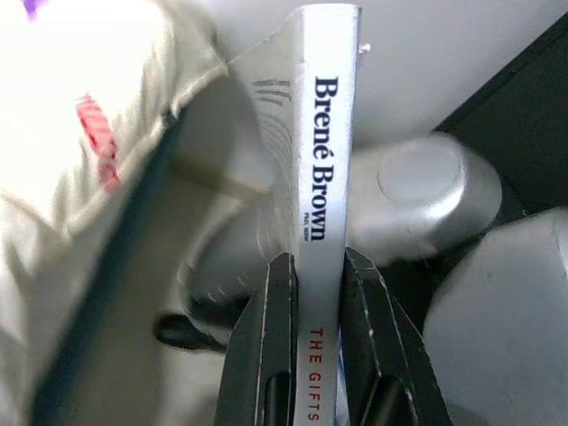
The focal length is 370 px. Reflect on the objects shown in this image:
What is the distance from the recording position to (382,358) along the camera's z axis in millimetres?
69

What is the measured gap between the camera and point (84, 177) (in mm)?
318

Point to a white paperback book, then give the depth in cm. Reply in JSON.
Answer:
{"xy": [321, 179], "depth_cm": 8.2}

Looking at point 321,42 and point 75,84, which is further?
point 75,84

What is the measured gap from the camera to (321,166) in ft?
0.267

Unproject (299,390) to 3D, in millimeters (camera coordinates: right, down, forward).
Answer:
(5, 52, 109)

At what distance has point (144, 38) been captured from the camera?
17.16 inches

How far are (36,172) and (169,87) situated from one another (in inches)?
7.35

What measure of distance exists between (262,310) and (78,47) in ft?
1.384

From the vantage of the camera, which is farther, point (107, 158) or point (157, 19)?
point (157, 19)

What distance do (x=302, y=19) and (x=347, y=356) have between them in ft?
0.240

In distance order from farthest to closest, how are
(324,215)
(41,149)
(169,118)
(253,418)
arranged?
(169,118) → (41,149) → (324,215) → (253,418)

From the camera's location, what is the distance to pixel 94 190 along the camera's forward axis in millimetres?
321

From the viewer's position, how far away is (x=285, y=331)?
7.4 centimetres

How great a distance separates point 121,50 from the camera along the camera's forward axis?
16.29 inches

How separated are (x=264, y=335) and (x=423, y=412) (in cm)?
3.1

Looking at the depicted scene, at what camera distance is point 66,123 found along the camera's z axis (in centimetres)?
33.3

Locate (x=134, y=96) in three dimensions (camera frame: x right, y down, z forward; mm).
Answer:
(-157, -123, 393)
